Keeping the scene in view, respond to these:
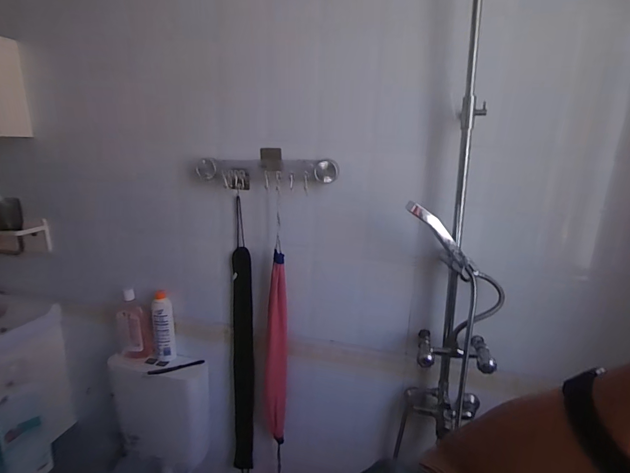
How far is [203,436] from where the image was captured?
4.229 feet

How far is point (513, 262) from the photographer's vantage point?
0.939 meters

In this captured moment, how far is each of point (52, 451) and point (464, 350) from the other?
4.686 feet

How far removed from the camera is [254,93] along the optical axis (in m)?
1.018

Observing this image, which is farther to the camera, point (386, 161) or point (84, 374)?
point (84, 374)

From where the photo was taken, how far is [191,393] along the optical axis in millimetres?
1256

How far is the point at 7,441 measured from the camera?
118.6cm

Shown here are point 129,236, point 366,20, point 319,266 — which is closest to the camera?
point 366,20

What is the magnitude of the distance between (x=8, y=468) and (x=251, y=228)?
113.7cm

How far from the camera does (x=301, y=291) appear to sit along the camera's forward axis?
106.9 cm

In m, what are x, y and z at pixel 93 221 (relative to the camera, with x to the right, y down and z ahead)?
(-0.859, -0.057, 1.397)

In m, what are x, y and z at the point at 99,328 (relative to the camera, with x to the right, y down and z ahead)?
(-0.823, 0.350, 1.379)

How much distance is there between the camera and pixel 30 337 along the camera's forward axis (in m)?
1.255

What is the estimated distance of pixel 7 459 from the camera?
3.866ft

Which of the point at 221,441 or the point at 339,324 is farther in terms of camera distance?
the point at 221,441

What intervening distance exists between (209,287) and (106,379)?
545mm

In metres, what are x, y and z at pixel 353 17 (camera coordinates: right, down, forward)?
(0.096, -0.539, 0.888)

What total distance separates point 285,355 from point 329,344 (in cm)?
13.8

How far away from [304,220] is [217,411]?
0.773 metres

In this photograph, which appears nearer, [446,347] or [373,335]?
[446,347]

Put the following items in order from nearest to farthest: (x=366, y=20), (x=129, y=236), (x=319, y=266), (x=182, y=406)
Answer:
(x=366, y=20)
(x=319, y=266)
(x=182, y=406)
(x=129, y=236)

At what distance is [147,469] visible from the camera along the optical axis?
128.7 centimetres

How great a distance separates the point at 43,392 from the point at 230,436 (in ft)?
2.231
